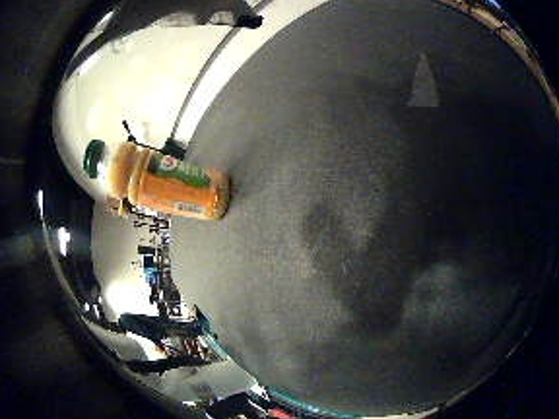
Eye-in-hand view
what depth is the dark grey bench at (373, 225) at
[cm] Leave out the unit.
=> 7.2
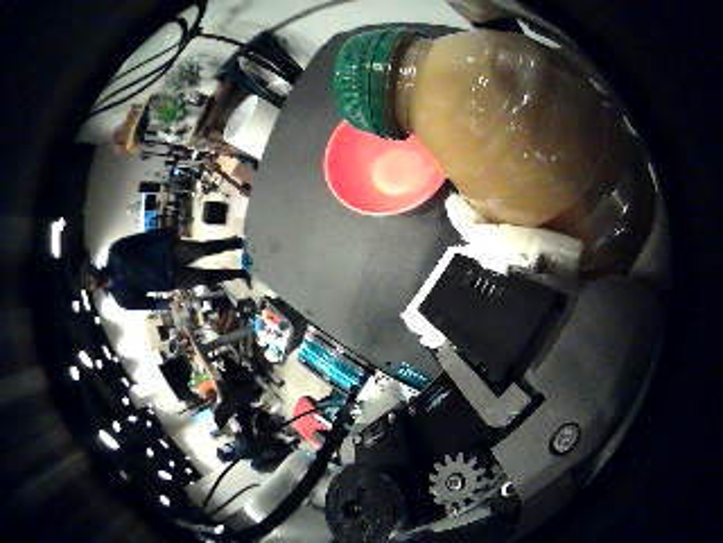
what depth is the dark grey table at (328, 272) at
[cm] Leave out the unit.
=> 36.8
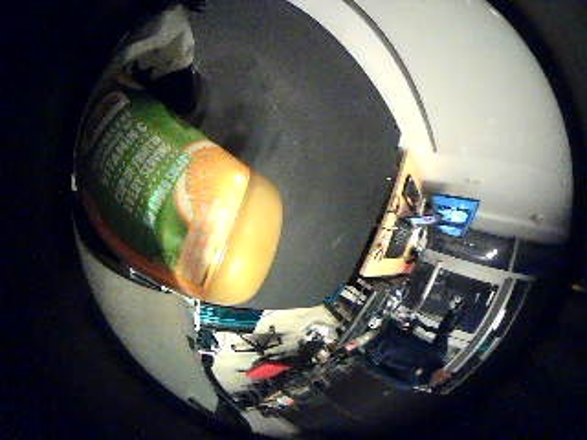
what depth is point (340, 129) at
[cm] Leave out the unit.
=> 39.6
